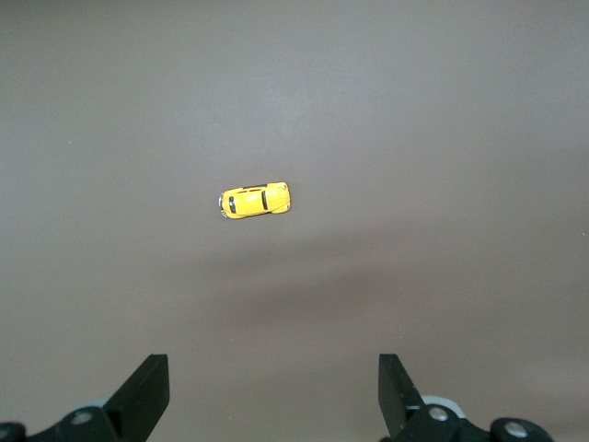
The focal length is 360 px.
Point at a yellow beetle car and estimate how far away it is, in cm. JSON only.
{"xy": [264, 198], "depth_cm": 54.2}
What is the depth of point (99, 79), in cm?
53.5
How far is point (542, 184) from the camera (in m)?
0.570
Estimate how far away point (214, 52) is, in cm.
53.1
